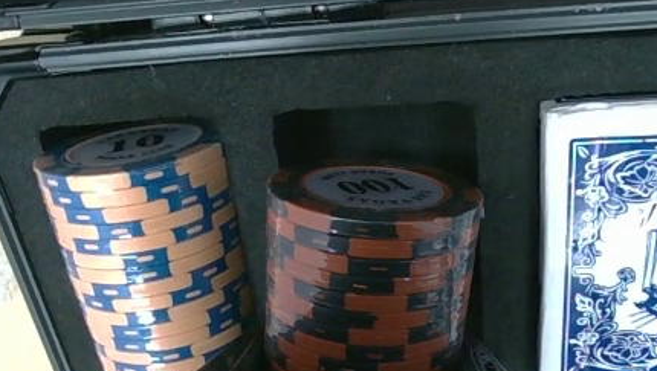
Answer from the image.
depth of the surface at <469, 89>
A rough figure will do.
12 centimetres.

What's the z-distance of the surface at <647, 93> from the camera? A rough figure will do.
11 centimetres.

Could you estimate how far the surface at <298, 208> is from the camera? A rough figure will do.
11 centimetres.

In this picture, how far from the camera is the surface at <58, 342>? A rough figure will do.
17 centimetres.

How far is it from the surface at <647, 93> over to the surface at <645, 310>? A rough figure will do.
4 centimetres.

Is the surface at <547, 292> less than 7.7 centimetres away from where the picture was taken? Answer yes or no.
No.

